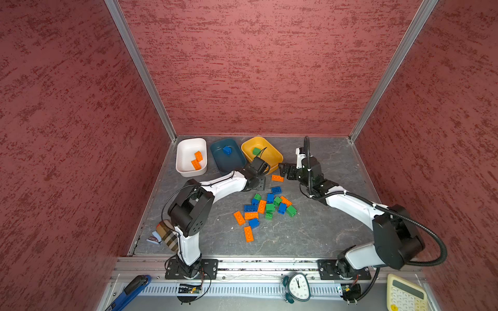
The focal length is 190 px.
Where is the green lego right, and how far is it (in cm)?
(291, 210), 89.9 cm
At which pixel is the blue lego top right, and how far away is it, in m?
(275, 190), 0.975 m
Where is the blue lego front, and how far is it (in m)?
(254, 223), 0.878 m
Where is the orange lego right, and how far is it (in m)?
(288, 203), 0.935 m
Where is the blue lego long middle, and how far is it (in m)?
(247, 208), 0.918 m
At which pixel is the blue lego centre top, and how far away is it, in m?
(270, 197), 0.948 m
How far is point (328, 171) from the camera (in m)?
1.067
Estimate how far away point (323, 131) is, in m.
1.246
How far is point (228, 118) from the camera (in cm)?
115.9
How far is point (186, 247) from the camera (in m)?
0.570
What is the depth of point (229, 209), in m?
0.924
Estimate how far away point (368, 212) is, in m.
0.491
